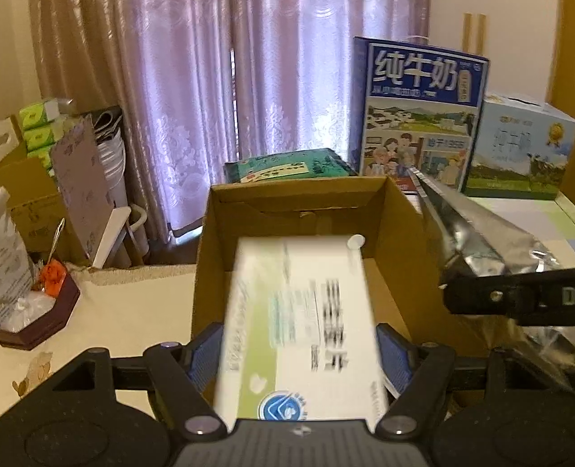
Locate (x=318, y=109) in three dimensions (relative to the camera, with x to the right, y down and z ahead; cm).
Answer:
(13.8, -56.2, 144.0)

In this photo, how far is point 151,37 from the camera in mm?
1170

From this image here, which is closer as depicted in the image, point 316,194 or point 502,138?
point 316,194

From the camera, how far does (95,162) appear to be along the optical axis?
1.077m

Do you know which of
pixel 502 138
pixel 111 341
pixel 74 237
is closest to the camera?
pixel 502 138

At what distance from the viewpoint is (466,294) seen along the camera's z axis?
5.28 inches

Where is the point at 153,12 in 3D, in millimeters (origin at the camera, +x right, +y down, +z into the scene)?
(-573, -931, 1103)

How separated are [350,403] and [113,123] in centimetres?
140.6

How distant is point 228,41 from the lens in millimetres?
1230

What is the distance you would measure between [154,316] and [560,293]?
2.532ft

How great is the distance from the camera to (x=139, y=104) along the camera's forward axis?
1.301m

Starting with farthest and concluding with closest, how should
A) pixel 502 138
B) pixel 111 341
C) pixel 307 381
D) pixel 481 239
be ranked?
1. pixel 111 341
2. pixel 502 138
3. pixel 481 239
4. pixel 307 381

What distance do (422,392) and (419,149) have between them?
1.800 ft

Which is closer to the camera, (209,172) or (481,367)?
(481,367)

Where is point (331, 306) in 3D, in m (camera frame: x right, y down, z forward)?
(0.019, 0.032, 0.142)

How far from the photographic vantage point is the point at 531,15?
1.814ft

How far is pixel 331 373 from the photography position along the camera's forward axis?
0.122 m

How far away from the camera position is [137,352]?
63.4 cm

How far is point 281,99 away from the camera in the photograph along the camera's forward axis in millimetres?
1390

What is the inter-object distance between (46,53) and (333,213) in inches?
65.61

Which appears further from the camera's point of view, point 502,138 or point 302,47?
point 302,47

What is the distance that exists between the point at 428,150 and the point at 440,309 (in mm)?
358

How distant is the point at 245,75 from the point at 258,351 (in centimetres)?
139.2
